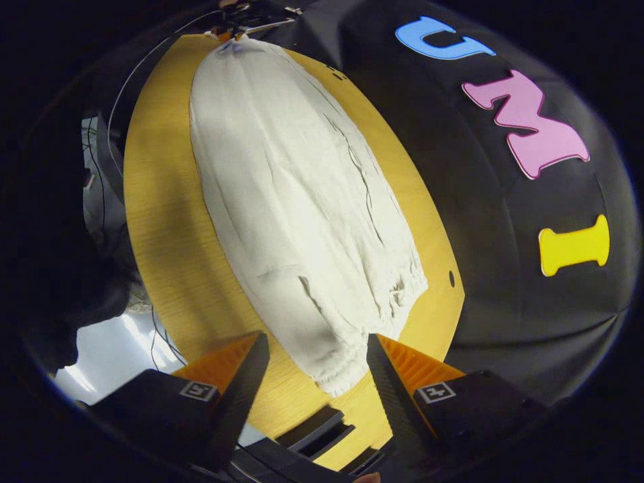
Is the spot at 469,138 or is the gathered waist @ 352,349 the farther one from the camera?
It's the spot at 469,138.
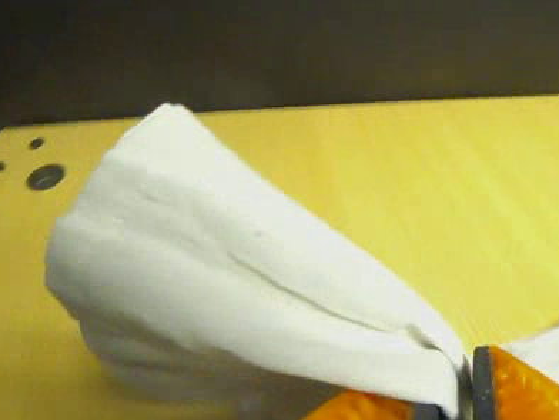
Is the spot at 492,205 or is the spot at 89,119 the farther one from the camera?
It's the spot at 89,119.
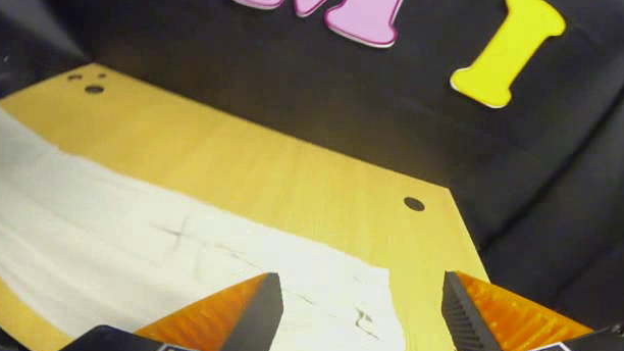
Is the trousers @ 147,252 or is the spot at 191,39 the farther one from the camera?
It's the spot at 191,39.
